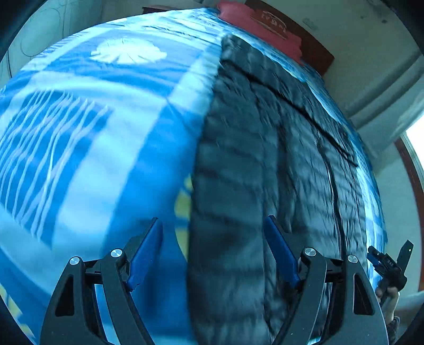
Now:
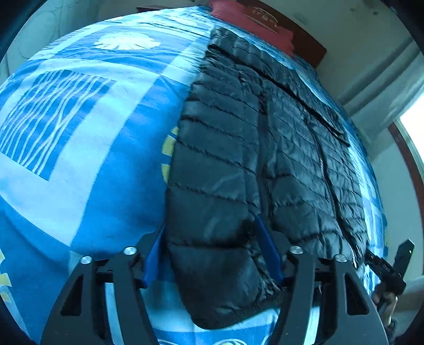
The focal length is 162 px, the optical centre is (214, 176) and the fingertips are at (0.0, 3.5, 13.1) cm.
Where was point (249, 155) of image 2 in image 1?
[269, 213]
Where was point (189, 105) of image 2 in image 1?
[203, 150]
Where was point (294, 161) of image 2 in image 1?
[309, 206]
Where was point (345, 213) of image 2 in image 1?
[350, 248]
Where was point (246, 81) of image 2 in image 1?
[263, 107]
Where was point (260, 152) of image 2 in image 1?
[280, 208]
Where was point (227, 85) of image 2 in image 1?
[245, 115]
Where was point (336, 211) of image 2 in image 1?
[342, 247]
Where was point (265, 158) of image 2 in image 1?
[283, 214]
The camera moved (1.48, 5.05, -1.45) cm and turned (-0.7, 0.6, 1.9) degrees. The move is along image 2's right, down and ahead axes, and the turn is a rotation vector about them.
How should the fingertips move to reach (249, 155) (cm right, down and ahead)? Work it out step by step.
Same point in image 1: (269, 213)
Lens distortion: small
Corrected for the turn = (269, 213) rotated by (0.7, -0.6, -1.9) degrees = (268, 209)
Parallax in y = 209 − 155 = 54 px
Pixels from centre = 209 − 176 = 33 px
Depth = (focal length × move down − pixels from centre × move ahead) / parallax = (162 × 5.05 − 33 × (-1.45)) / 54 = (818.1 − (-47.85)) / 54 = 865.95 / 54 = 16.0 cm
Right of the camera ≈ 3.6 cm
Down from the camera ≈ -2.2 cm
Offset = (right, down, depth) − fingertips = (3.6, -2.2, 16.0) − (0.0, 3.5, 13.1) = (3.6, -5.7, 2.9) cm
Would the fingertips close on that exact spot? no
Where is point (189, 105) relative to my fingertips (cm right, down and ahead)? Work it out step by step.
Same point in image 1: (203, 150)
Lens distortion: too large to triangulate
Estimated depth ≈ 15.7 cm
Right of the camera ≈ -2.6 cm
Down from the camera ≈ -7.5 cm
Offset = (right, down, depth) − fingertips = (-2.6, -7.5, 15.7) − (0.0, 3.5, 13.1) = (-2.6, -11.0, 2.6) cm
Would the fingertips close on that exact spot? no
